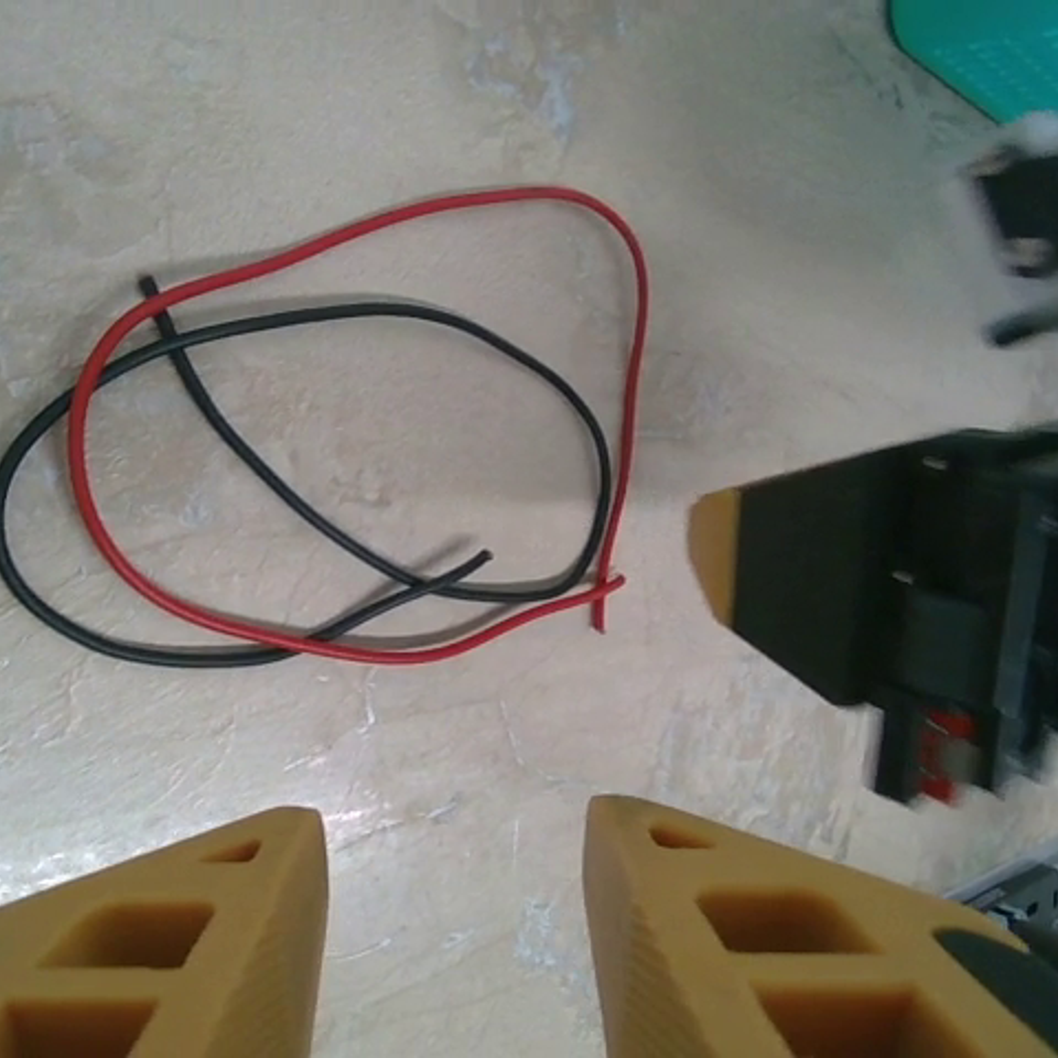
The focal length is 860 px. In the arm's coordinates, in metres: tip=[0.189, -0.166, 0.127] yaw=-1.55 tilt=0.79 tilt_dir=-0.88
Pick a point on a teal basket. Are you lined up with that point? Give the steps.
Teal basket: pixel (1019, 56)
Going straight down, the gripper lands at: (115, 683)
Error right in the picture ~ 0.343 m
Error up in the picture ~ 0.231 m
Picture right, in the arm's axes = (cos(yaw), sin(yaw)) = (cos(-1.55), sin(-1.55)) = (0.021, -1.000)
Picture up, in the arm's axes = (-sin(yaw), cos(yaw)) = (1.000, 0.021)
Move = error right * picture right + error up * picture up = 0.343 * (0.021, -1.000) + 0.231 * (1.000, 0.021) = (0.238, -0.338) m
New position = tip + move = (0.189, -0.166) + (0.238, -0.338) = (0.427, -0.504) m
Distance to move = sqrt(0.238**2 + (-0.338)**2) = 0.413 m
Lined up (within 0.02 m)? 0.413 >= 0.02, so no
